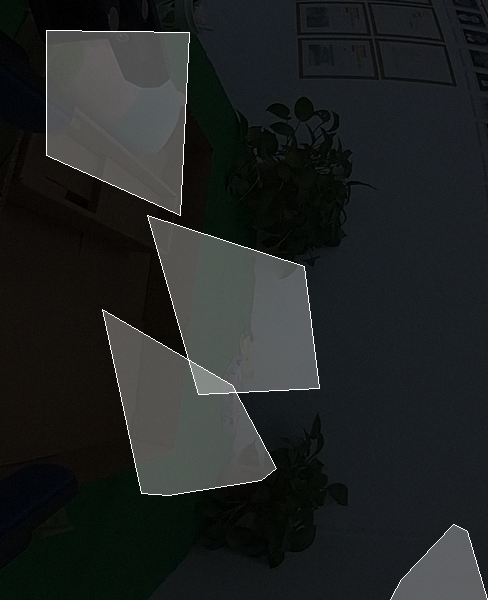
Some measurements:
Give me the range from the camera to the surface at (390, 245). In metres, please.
1.299 m

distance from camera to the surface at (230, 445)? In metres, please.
1.220 m

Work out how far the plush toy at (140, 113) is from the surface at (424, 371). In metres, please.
1.183 m

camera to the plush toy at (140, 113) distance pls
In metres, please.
0.358 m

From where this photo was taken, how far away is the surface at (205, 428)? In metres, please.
0.943 m

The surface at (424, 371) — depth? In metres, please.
1.216 m

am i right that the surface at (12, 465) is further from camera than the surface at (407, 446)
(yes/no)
No

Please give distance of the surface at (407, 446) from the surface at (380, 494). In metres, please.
0.183 m

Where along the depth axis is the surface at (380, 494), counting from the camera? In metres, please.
1.180 m

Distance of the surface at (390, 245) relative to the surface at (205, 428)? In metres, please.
0.851 m

